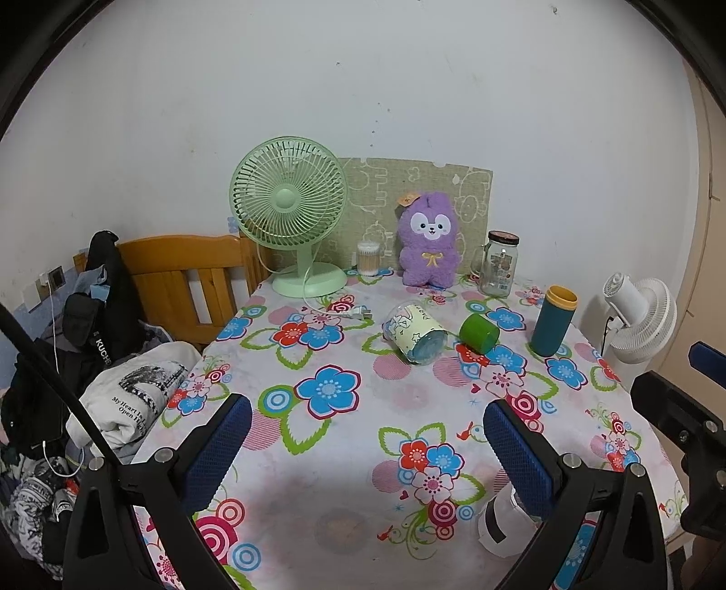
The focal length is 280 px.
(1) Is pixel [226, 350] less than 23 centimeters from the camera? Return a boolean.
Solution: false
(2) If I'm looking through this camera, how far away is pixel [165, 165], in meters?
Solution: 0.566 meters
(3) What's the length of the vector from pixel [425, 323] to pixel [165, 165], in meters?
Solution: 0.822 meters
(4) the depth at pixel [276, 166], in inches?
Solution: 16.2 inches
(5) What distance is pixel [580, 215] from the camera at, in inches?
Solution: 23.5 inches
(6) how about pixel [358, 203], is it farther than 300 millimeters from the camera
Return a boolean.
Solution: true
